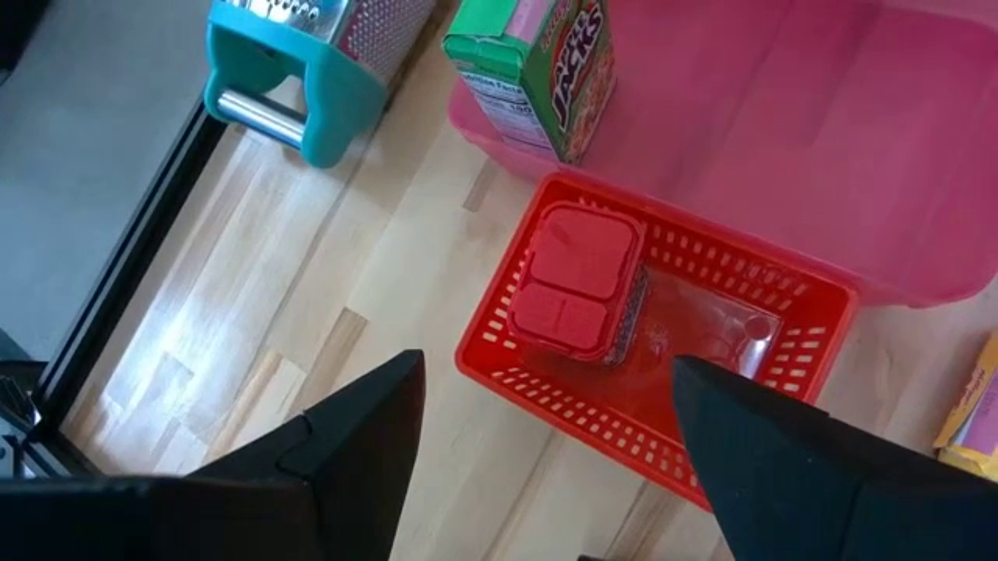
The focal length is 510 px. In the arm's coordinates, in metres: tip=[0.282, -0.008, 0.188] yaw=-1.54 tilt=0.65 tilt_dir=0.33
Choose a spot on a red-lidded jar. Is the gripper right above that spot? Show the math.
Red-lidded jar: at (571, 289)
Going straight down, the gripper lands at: (596, 405)
Gap right in the picture ≈ -0.004 m
Gap up in the picture ≈ 0.046 m
Picture right, in the arm's axes = (cos(yaw), sin(yaw)) = (cos(-1.54), sin(-1.54)) = (0.031, -1.000)
Picture up, in the arm's axes = (-sin(yaw), cos(yaw)) = (1.000, 0.031)
Move = gap right * picture right + gap up * picture up = -0.004 * (0.031, -1.000) + 0.046 * (1.000, 0.031) = (0.046, 0.005) m
Target = tip + move = (0.282, -0.008) + (0.046, 0.005) = (0.328, -0.003) m
Distance to move = sqrt(0.046^2 + 0.005^2) = 0.046 m
Lined up (within 0.02 m)? 0.046 >= 0.02, so no
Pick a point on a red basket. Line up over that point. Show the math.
Red basket: at (515, 366)
Going straight down, the gripper lands at: (596, 405)
Gap right in the picture ≈ -0.042 m
Gap up in the picture ≈ 0.021 m
Picture right, in the arm's axes = (cos(yaw), sin(yaw)) = (cos(-1.54), sin(-1.54)) = (0.031, -1.000)
Picture up, in the arm's axes = (-sin(yaw), cos(yaw)) = (1.000, 0.031)
Move = gap right * picture right + gap up * picture up = -0.042 * (0.031, -1.000) + 0.021 * (1.000, 0.031) = (0.020, 0.043) m
Target = tip + move = (0.282, -0.008) + (0.020, 0.043) = (0.302, 0.035) m
Distance to move = sqrt(0.020^2 + 0.043^2) = 0.047 m
Lined up before the move (within 0.02 m)? 0.047 >= 0.02, so no
